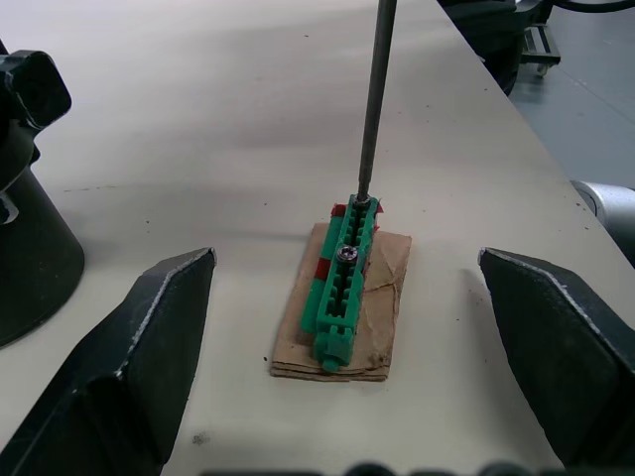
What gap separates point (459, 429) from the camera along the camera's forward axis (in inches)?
2.97

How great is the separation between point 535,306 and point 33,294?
0.11m

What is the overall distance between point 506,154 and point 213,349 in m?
0.12

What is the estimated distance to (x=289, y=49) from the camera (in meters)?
0.21

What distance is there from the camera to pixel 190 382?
83 millimetres

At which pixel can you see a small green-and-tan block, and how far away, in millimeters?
(343, 284), 94 millimeters

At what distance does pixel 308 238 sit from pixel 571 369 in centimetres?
7.0

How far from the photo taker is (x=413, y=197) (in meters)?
0.12

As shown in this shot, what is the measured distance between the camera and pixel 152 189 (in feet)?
0.43

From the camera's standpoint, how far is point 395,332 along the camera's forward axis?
0.09 m

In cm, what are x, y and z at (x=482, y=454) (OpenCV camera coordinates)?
(3.2, 4.2, 7.2)

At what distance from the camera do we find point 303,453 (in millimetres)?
74

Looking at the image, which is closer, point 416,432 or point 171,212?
point 416,432

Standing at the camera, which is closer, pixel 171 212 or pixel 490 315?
pixel 490 315

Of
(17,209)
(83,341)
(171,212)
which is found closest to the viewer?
(83,341)

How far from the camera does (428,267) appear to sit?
0.342 feet

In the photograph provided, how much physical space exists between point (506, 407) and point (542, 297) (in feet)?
0.08

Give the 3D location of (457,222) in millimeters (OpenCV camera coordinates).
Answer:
(43, -4, 116)
